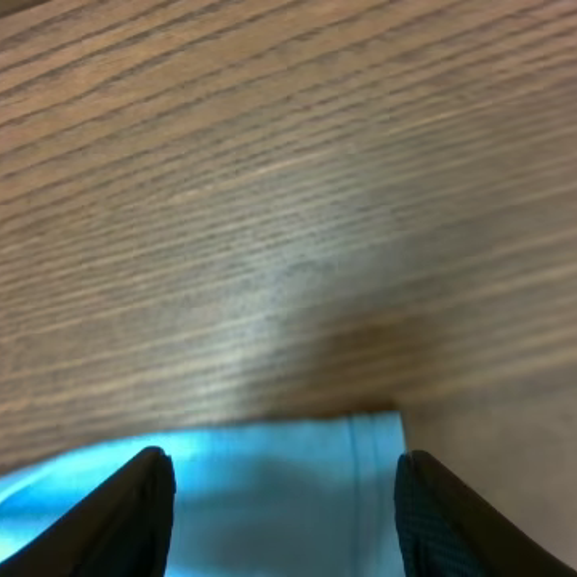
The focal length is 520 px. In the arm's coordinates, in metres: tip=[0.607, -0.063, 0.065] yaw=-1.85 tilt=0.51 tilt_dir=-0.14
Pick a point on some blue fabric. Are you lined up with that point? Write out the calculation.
Blue fabric: at (284, 483)
Where the gripper would land: (300, 412)
Offset right in the image: about -0.004 m
Offset up in the image: about -0.022 m
Image right, in the arm's axes = (cos(yaw), sin(yaw)) = (cos(-1.85), sin(-1.85)) = (-0.276, -0.961)
Image up, in the arm's axes = (-sin(yaw), cos(yaw)) = (0.961, -0.276)
Move = offset right * image right + offset up * image up = -0.004 * (-0.276, -0.961) + (-0.022) * (0.961, -0.276) = (-0.020, 0.010) m
Goal = tip + move = (0.607, -0.063) + (-0.020, 0.010) = (0.587, -0.053) m
Distance to move = sqrt((-0.020)^2 + 0.010^2) = 0.022 m
Lined up (within 0.02 m)? 0.022 >= 0.02, so no
